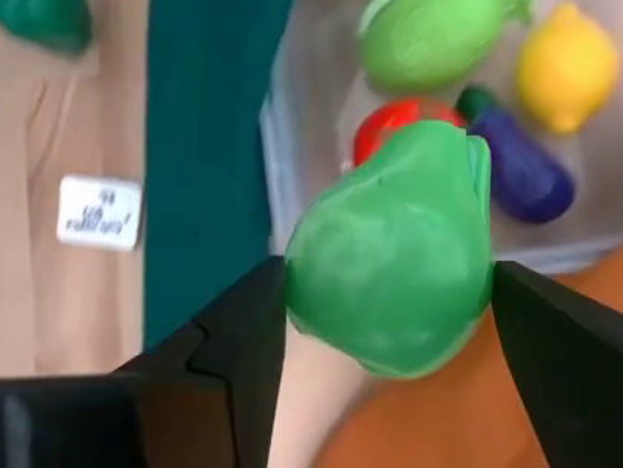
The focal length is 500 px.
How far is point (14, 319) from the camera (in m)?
0.274
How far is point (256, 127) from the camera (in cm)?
19.4
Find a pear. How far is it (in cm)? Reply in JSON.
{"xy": [390, 250], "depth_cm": 10.0}
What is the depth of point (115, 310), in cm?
26.9
